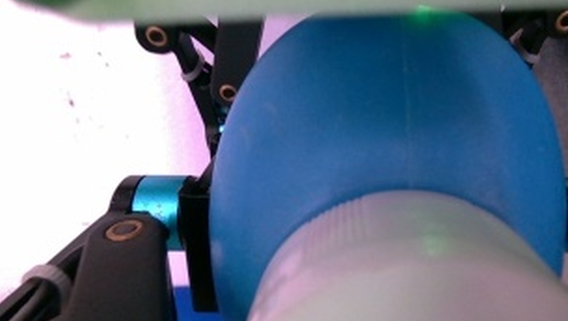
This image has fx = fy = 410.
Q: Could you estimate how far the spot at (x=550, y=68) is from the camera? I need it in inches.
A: Looks like 12.9 in.
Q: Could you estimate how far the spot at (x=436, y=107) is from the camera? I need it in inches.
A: Looks like 2.7 in.
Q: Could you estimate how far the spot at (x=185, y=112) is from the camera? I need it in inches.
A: Looks like 11.2 in.
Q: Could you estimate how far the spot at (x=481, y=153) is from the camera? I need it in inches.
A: Looks like 2.7 in.
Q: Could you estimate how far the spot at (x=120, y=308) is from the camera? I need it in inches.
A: Looks like 2.6 in.
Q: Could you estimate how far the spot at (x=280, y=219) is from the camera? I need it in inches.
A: Looks like 3.0 in.
